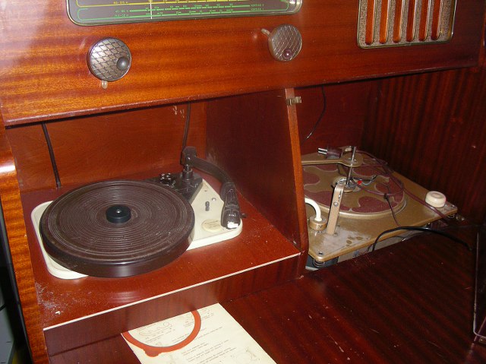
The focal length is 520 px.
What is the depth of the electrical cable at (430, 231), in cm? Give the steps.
Edge pixels: (371, 245), (469, 244)
True size ≈ 18.5 cm
Size in pixels = sqrt((469 - 371)^2 + (245 - 244)^2) = 98 px
Distance from the camera = focal length * true size / size in pixels = 520 * 18.5 / 98 = 98.2 cm
